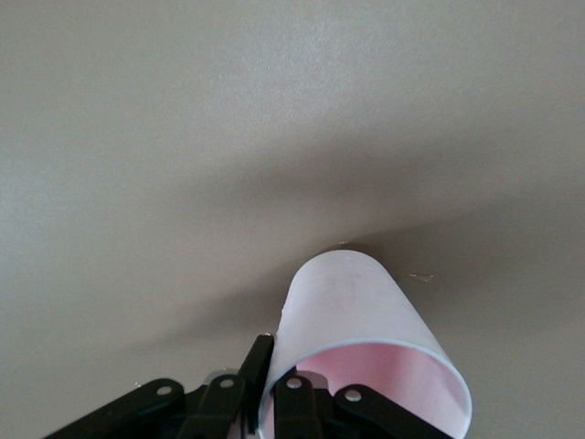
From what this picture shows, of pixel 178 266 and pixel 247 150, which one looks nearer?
pixel 247 150

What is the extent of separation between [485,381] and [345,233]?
0.132 m

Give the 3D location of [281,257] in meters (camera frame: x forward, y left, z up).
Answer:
(0.207, 0.008, -0.020)

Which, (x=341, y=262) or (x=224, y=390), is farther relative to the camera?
(x=341, y=262)

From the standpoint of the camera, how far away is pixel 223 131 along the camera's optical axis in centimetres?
18.8

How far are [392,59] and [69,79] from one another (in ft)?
0.553

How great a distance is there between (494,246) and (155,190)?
0.192 meters

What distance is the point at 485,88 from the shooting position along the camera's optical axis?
171 mm

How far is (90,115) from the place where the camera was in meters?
0.192

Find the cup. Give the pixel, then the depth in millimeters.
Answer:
[361,315], 131 millimeters

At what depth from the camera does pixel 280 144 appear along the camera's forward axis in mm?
188

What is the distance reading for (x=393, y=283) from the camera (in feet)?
0.575

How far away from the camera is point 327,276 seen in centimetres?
17.1

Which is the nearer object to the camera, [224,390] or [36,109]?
[224,390]

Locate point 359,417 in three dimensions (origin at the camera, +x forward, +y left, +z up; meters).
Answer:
(0.101, -0.018, -0.055)

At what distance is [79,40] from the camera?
7.12 inches

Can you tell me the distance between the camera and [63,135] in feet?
0.644

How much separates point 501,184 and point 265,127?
0.416 feet
